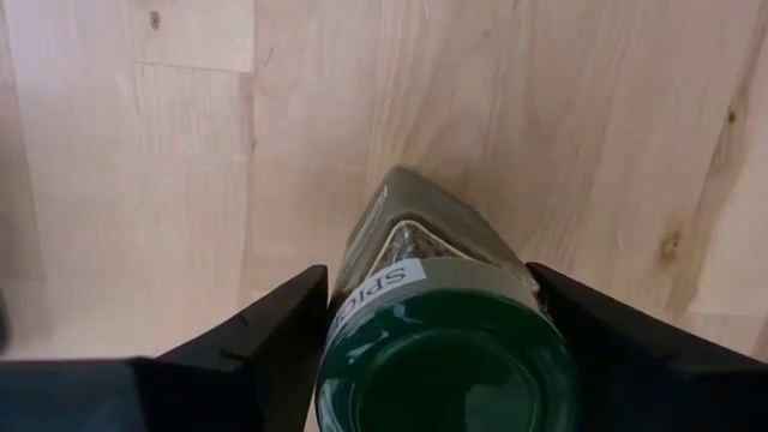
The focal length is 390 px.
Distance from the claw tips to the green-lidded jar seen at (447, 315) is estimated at 4.7 cm.
